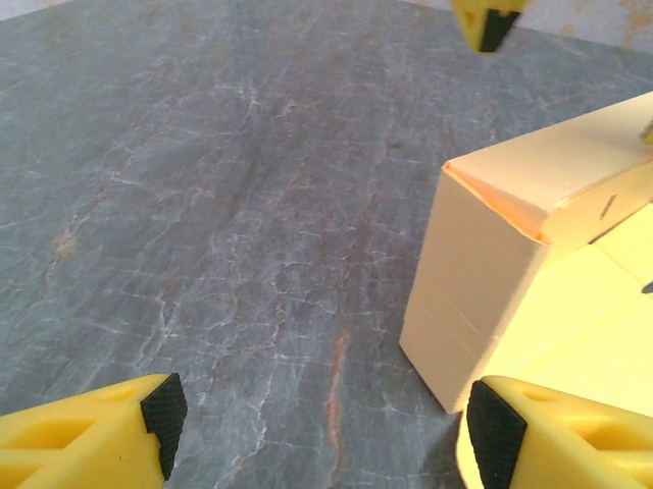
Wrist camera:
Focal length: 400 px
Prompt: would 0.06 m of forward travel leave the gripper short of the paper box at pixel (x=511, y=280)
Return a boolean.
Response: false

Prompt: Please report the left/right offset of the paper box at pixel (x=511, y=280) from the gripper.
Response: From here, 2.1 in right.

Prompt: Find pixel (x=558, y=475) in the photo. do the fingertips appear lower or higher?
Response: In the photo, the fingertips appear higher than pixel (x=558, y=475).

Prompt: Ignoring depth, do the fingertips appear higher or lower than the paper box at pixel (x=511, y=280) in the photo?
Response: In the photo, the fingertips appear lower than the paper box at pixel (x=511, y=280).

